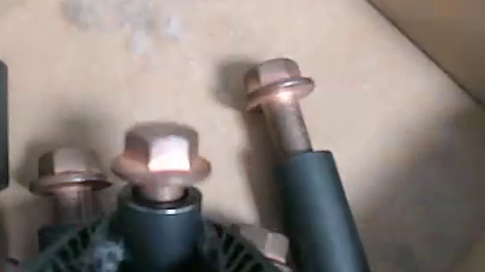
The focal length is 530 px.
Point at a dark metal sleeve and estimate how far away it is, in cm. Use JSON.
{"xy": [318, 220], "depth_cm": 13.4}
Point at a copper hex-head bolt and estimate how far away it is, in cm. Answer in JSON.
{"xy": [161, 161], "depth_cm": 10.2}
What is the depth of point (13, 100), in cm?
15.6
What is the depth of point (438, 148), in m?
0.161
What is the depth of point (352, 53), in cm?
16.8
